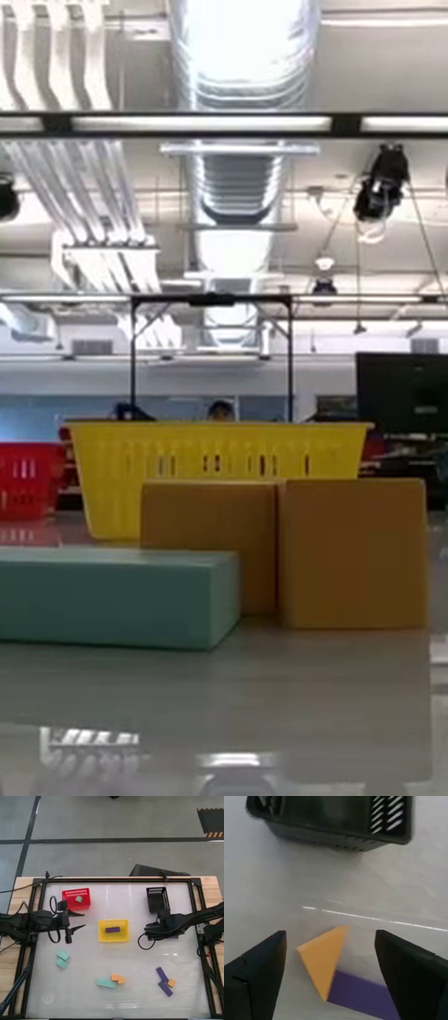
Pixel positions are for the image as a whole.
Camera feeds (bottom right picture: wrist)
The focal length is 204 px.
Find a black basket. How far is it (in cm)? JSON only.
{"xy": [330, 820], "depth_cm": 18.7}
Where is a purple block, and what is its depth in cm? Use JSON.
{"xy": [362, 994], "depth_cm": 16.9}
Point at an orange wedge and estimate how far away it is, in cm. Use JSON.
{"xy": [323, 959], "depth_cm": 14.5}
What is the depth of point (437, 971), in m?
0.065
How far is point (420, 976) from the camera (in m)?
0.071
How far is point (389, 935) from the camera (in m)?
0.099
